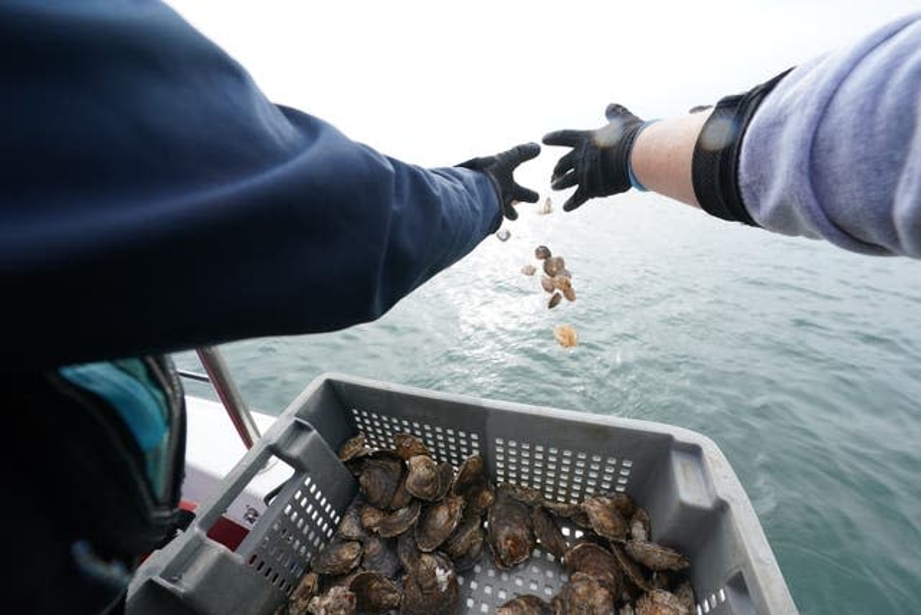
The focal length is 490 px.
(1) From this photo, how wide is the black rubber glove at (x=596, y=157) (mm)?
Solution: Just about 103 mm.
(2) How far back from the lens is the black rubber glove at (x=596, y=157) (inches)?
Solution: 21.4 in from the camera.
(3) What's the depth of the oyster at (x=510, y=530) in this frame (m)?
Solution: It's 0.518 m away.
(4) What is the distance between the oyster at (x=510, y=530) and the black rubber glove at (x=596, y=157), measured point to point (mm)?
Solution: roughly 416 mm
